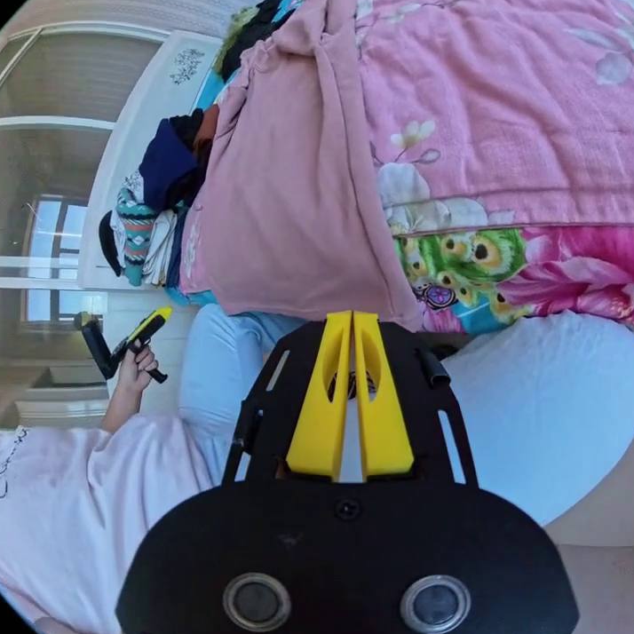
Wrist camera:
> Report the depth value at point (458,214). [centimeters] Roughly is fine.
Point (458,214) sits about 17 centimeters away.
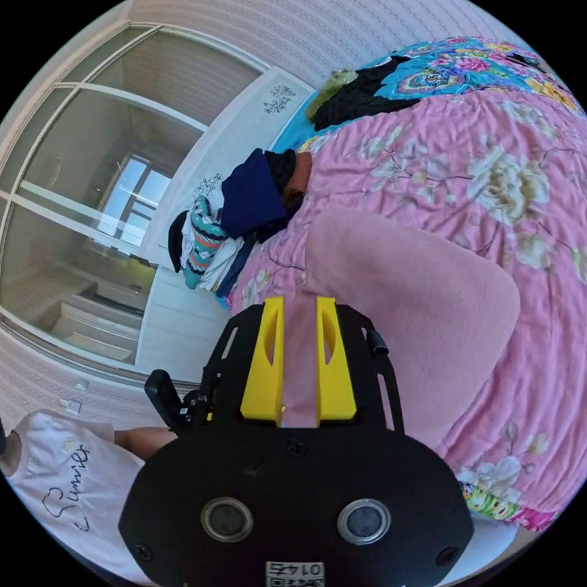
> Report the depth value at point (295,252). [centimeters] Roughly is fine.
Point (295,252) sits about 55 centimeters away.
